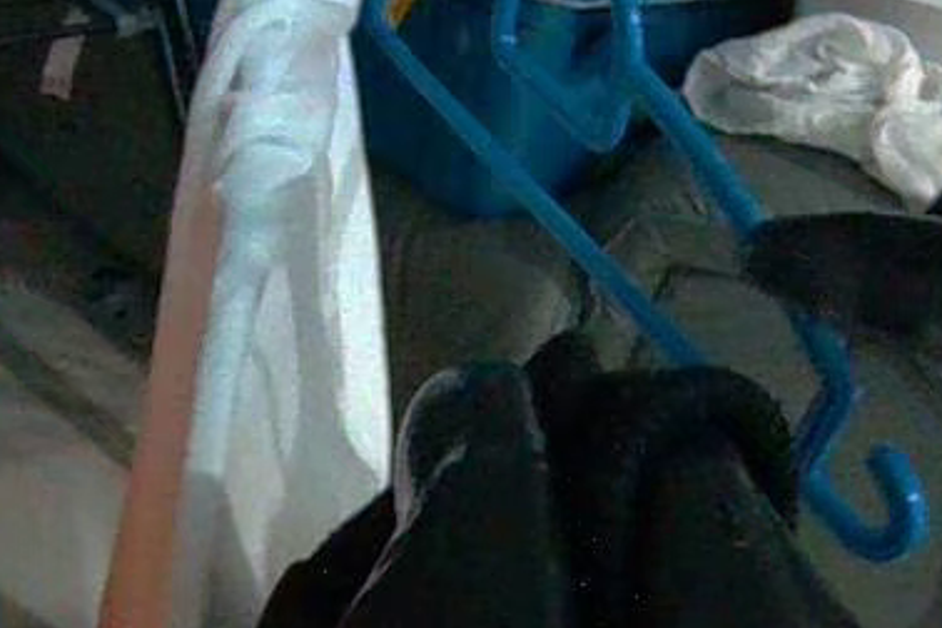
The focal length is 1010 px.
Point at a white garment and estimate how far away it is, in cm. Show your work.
Position in the image: (831, 80)
Opposite edges: (850, 155), (900, 33)
Apparent size = √((900 − 850)² + (155 − 33)²) = 132 px
True size ≈ 9.3 cm
Depth = focal length × true size / apparent size = 1010 × 9.3 / 132 = 71.2 cm
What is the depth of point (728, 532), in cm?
6.5
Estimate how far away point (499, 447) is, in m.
0.074
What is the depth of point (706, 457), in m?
0.072
